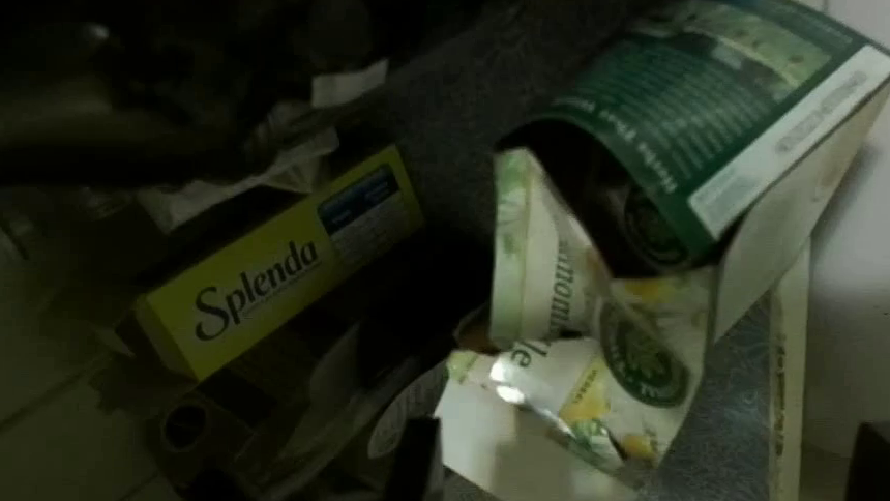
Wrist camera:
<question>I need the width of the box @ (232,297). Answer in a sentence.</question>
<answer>A gripper closing on the box @ (232,297) needs an opening of about 4.6 cm.</answer>
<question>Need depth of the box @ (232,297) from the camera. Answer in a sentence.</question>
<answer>In this image, the depth of the box @ (232,297) is roughly 34.6 cm.</answer>
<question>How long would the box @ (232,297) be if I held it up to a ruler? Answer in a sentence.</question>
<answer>The true length of the box @ (232,297), not its pixel size, is 15.0 cm.</answer>
